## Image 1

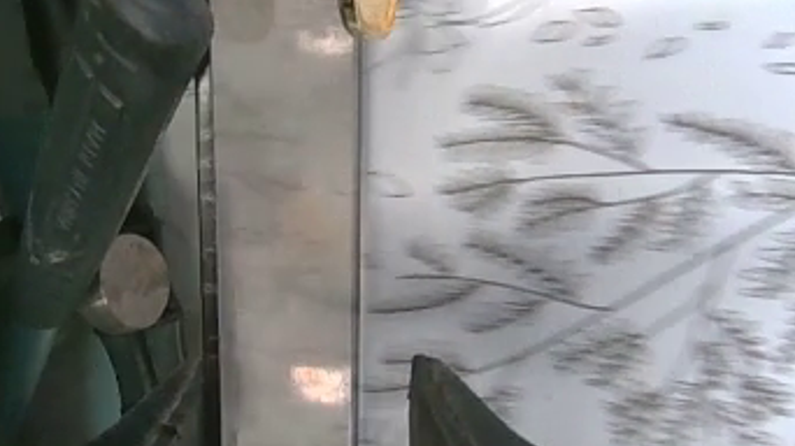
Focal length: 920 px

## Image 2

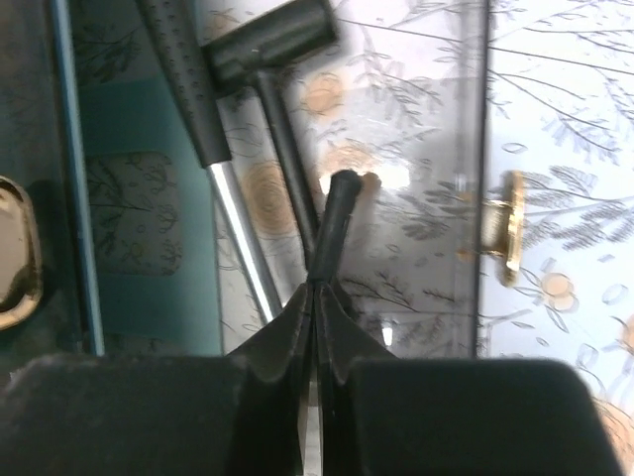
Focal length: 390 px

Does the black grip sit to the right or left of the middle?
left
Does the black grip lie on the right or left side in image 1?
left
